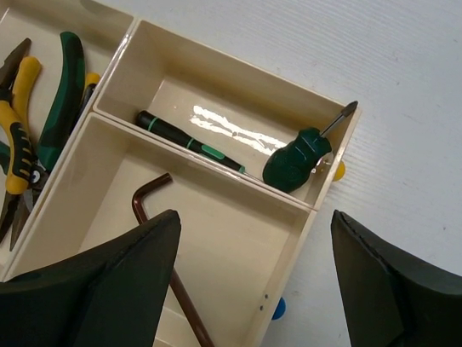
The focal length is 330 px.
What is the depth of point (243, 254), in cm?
28.0
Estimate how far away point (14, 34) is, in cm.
30.2
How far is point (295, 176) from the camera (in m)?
0.249
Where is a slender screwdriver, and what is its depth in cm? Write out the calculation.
Location: (188, 139)
Edges: (136, 115), (245, 168)
Size in pixels = √((245 - 136)² + (168 - 115)²) = 121 px
Actual size ≈ 10.0 cm
Depth = focal length · actual size / size in pixels = 330 · 10.0 / 121 = 27.3 cm
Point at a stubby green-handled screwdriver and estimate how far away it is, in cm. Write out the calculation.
Location: (299, 161)
Edges: (299, 131), (323, 155)
Size in pixels = √((323 - 299)² + (155 - 131)²) = 34 px
Actual size ≈ 2.4 cm
Depth = focal length · actual size / size in pixels = 330 · 2.4 / 34 = 23.3 cm
